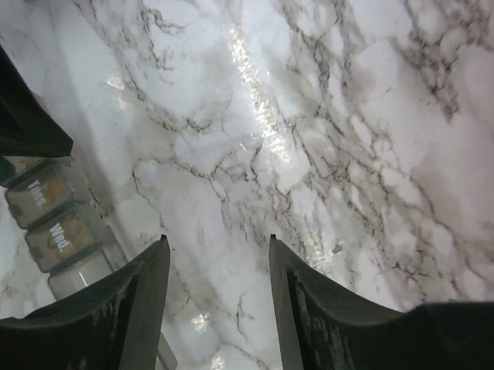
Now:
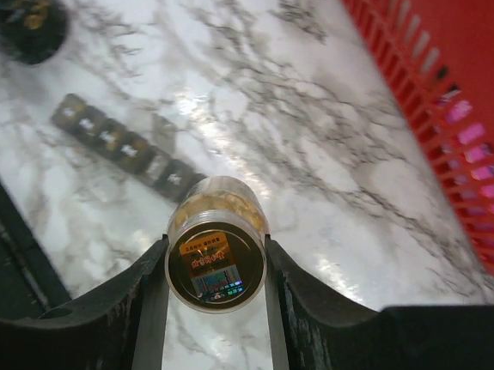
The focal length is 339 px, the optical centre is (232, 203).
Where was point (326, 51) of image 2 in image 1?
[449, 137]
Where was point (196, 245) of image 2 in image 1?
moved
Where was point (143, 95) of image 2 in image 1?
[164, 102]
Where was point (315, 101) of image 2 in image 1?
[402, 207]
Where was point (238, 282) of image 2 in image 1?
moved
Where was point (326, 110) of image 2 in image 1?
[411, 224]
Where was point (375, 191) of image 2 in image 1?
hidden
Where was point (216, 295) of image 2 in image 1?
moved
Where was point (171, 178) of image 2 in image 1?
hidden
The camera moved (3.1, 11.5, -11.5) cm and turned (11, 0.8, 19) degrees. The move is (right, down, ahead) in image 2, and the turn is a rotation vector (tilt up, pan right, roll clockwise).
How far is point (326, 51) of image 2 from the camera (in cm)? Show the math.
Match in image 1: (449, 137)
Lens distortion: small
Corrected for the turn = (449, 137) rotated by (-11, -0.8, -19) degrees = (413, 139)
Parallax in y = 139 − 51 = 88 px
Pixels from centre = 139 − 203 = -64 px
Depth = (focal length × move down − pixels from centre × move ahead) / parallax = (339 × 11.5 − (-64) × (-11.5)) / 88 = (3898.5 − 736) / 88 = 3162.5 / 88 = 35.9 cm
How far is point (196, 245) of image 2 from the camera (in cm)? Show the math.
Match in image 1: it moved, so can't triangulate
Estimated depth ≈ 13.0 cm
